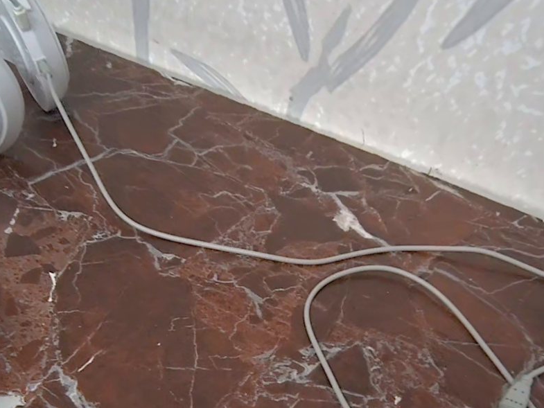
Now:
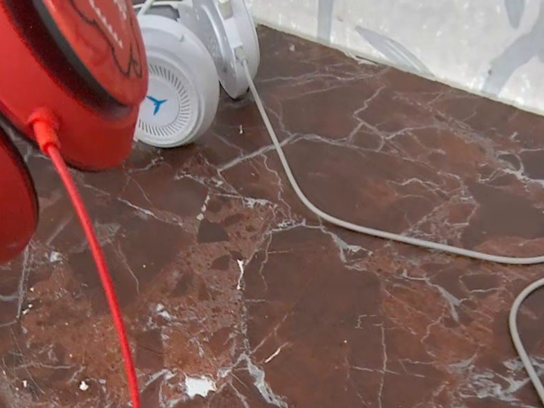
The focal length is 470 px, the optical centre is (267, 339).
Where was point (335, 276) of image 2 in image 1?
[149, 284]
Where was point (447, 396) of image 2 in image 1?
[251, 385]
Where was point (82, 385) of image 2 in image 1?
out of view
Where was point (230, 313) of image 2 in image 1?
[41, 326]
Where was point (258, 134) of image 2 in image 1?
[72, 148]
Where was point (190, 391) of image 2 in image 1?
out of view
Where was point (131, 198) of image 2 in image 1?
out of view
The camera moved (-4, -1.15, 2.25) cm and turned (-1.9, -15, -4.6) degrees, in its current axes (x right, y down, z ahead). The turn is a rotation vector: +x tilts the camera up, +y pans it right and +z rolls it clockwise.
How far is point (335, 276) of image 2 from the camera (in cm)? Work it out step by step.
In image 1: (149, 284)
Lens distortion: small
Without the rotation = (149, 284) rotated by (1.9, 15, 4.6) degrees = (279, 266)
Parallax in x = 279 - 335 = -56 px
Pixels from centre = 279 - 267 = 12 px
Depth = (focal length * move right - pixels from centre * move ahead) / parallax = (470 * (-4) - 12 * 2.25) / (-56) = (-1880 - 27) / (-56) = -1907 / (-56) = 34.1 cm
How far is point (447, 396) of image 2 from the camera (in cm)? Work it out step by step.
In image 1: (251, 385)
Lens distortion: small
Without the rotation = (251, 385) rotated by (1.9, 15, 4.6) degrees = (373, 374)
Parallax in x = 373 - 447 = -74 px
Pixels from centre = 373 - 267 = 106 px
Depth = (focal length * move right - pixels from centre * move ahead) / parallax = (470 * (-4) - 106 * 2.25) / (-74) = (-1880 - 238.5) / (-74) = -2118.5 / (-74) = 28.6 cm
